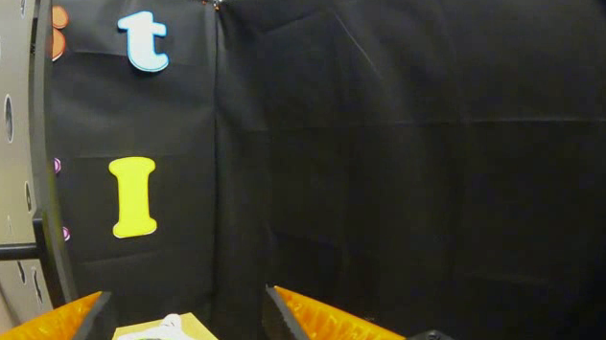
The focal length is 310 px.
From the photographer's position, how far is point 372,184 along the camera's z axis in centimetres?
79.5

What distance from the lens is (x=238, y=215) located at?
1254mm

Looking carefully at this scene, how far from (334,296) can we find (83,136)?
3.335 ft

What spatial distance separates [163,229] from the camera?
1100 millimetres

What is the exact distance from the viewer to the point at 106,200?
92.9cm

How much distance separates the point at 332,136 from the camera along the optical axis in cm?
86.5

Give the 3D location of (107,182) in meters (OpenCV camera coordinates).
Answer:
(-0.663, 0.054, 0.931)

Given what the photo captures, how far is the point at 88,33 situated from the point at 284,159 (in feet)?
2.905

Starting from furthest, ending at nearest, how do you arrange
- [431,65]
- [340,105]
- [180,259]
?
1. [180,259]
2. [340,105]
3. [431,65]

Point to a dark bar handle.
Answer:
[16,251]

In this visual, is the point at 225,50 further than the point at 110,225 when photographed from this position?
Yes

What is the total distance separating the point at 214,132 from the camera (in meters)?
1.271

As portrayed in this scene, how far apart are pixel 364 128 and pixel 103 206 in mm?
891

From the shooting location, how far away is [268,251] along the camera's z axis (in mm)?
1184

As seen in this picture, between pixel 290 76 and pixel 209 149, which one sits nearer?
pixel 290 76

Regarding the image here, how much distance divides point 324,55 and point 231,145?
614 mm

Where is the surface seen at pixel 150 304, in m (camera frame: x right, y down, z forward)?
(-0.574, 0.648, 1.068)

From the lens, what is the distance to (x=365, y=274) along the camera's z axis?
81.9cm
